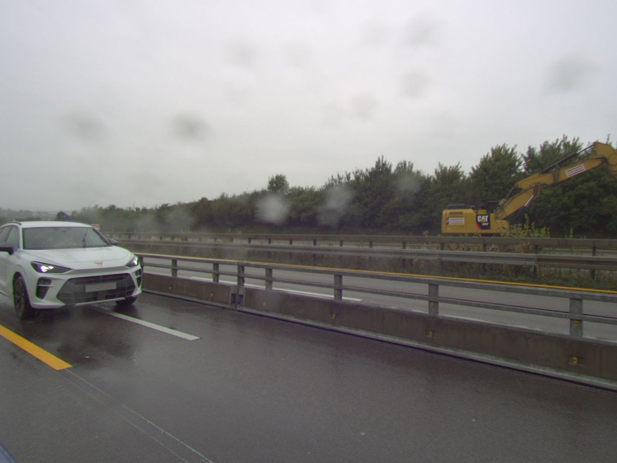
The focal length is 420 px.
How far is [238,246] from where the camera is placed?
19239mm

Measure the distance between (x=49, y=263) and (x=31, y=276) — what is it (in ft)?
1.07

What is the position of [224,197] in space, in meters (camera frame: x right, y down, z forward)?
(-13.27, -5.30, 67.03)

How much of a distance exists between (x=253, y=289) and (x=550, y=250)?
773 cm

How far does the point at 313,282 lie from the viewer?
11.2 meters

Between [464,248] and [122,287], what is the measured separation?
991 centimetres

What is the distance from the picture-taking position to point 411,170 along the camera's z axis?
4430 cm

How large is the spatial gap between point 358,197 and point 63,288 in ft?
129

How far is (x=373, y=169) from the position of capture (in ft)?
145

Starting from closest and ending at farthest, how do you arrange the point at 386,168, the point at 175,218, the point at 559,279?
1. the point at 559,279
2. the point at 386,168
3. the point at 175,218

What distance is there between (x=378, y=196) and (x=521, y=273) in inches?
1267

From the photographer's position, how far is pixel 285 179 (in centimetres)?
5787

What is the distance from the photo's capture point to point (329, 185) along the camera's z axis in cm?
4797

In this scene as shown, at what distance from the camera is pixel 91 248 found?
8.00m

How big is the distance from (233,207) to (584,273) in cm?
5284

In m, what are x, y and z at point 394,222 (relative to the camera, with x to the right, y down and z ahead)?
(8.68, -0.86, 42.57)

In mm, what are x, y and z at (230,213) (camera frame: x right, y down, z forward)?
(-10707, -2514, 59079)

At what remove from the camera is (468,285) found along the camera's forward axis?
33.9ft

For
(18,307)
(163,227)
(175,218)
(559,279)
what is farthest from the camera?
(163,227)

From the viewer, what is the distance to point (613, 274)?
10291 mm

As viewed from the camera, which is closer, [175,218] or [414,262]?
[414,262]

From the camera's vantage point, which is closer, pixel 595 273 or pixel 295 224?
pixel 595 273

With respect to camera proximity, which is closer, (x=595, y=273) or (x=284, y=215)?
(x=595, y=273)
